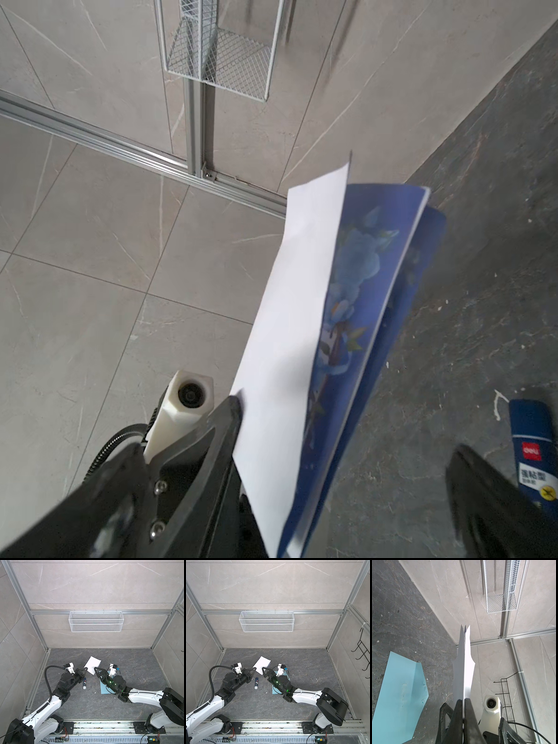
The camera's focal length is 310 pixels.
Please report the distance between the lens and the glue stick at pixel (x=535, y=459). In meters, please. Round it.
0.21m.

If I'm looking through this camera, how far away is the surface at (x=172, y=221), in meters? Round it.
0.73m.

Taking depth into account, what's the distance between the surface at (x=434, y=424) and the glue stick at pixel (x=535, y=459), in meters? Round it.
0.14m.

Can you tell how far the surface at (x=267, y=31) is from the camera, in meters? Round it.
0.45m.

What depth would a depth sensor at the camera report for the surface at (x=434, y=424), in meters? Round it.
0.35m.

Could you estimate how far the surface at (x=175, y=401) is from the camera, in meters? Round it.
0.24m.

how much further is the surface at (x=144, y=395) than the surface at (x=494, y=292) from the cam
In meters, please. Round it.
0.30m.

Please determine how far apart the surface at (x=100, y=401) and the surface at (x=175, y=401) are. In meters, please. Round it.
0.46m.

